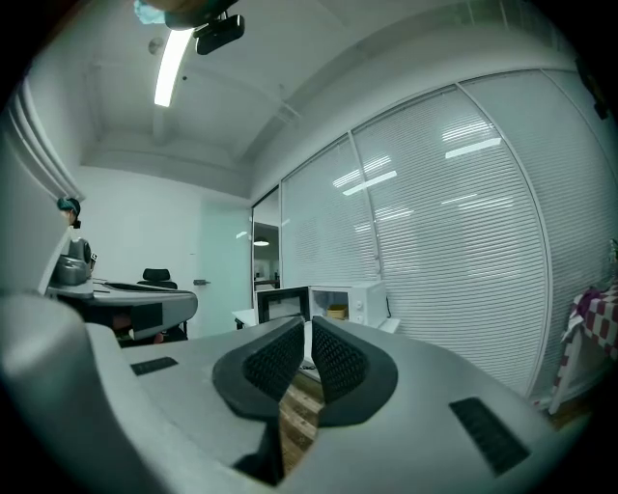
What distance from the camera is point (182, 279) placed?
168.6cm

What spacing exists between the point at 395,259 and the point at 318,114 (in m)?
1.977

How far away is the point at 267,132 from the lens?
7.274 ft

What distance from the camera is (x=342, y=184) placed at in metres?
1.233

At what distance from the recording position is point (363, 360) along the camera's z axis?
0.055 m

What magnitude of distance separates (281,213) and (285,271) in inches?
30.30

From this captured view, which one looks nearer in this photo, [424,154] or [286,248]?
[424,154]

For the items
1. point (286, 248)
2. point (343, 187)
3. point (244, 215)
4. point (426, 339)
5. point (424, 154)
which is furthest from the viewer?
point (244, 215)

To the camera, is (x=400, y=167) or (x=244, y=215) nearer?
(x=400, y=167)

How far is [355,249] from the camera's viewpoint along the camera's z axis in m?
1.087

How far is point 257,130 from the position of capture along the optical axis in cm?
216.3

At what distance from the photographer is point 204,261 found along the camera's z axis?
6.443 feet

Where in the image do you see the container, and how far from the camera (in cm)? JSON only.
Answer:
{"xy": [334, 312], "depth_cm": 85.3}

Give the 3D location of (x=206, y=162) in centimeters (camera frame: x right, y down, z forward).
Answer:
(-198.6, -161.8, 224.3)

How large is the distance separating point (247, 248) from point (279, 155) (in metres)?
1.682

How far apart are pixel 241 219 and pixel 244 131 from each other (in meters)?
1.678

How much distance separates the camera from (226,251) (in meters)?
2.245

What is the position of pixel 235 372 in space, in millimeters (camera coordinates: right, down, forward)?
(-29, 50, 42)
